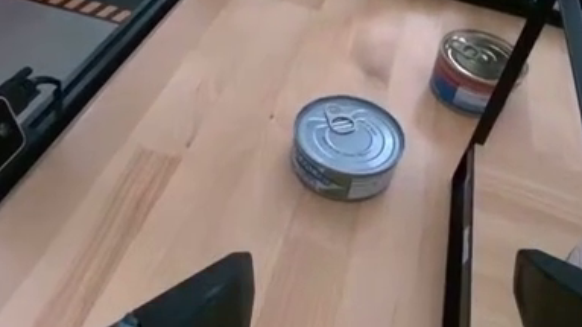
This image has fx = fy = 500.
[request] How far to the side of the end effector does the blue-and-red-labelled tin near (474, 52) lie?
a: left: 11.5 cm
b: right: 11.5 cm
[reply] b
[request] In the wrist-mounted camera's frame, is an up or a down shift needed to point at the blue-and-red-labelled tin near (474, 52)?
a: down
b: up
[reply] b
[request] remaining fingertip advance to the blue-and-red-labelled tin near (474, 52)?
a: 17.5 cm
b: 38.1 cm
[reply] b
